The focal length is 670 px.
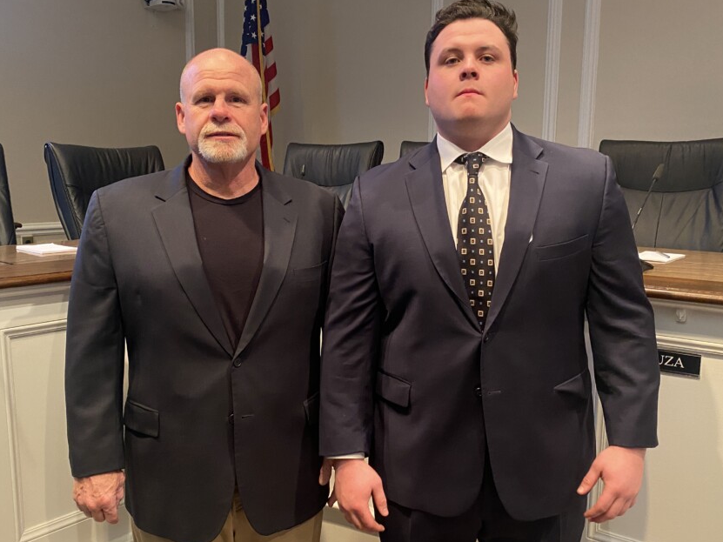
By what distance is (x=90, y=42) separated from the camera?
14.1 feet

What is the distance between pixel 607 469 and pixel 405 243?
1.54 ft

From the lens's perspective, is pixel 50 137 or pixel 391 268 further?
pixel 50 137

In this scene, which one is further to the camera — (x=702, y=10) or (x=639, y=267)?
(x=702, y=10)

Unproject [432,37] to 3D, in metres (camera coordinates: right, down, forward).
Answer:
(0.12, -0.38, 1.10)

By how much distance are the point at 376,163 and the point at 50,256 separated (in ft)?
5.57

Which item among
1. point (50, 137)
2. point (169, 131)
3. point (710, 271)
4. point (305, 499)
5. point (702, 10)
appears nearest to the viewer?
point (305, 499)

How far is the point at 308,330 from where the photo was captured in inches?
48.1

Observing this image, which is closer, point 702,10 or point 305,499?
point 305,499

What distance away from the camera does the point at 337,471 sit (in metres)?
1.11

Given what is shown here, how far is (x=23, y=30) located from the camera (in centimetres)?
395

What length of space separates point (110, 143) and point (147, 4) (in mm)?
997

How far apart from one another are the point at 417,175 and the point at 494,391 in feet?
1.20

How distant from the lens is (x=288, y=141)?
207 inches

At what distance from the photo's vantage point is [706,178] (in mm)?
2626

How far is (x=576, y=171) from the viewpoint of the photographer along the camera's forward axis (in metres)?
1.05

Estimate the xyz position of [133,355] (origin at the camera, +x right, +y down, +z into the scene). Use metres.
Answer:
(-0.42, 0.15, 1.21)

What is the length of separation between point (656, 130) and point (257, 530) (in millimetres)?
3324

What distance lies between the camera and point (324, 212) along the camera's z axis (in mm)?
1276

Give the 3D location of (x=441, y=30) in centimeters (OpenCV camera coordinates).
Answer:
(13, -38, 107)

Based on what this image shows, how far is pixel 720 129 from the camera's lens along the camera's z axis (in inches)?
138

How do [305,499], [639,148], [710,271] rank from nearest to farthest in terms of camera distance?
[305,499], [710,271], [639,148]

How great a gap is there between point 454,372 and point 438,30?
21.4 inches
